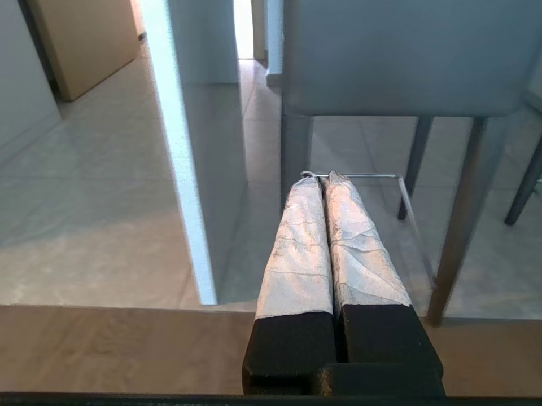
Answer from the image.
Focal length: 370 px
Measured from the camera, the point at (129, 235) is 1204 mm away.
The point at (8, 34) and the point at (79, 277) sit about 1238 mm from each other.
In camera coordinates, the point at (8, 34) has a depth of 1630 mm.
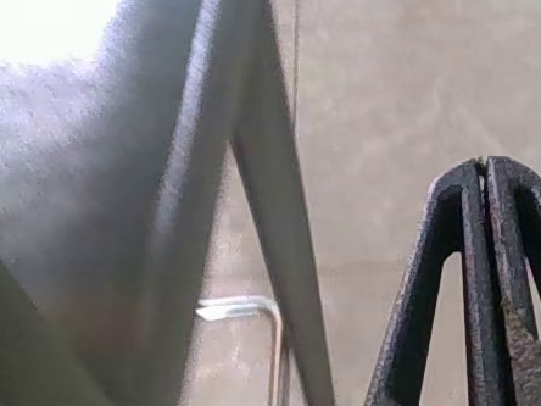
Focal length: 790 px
Measured from the camera, the point at (372, 64) is 1392 mm away.
The point at (45, 357) and the point at (160, 163) sit about 126 mm from each other.
In camera coordinates, the point at (106, 362) has a depth of 234 mm.
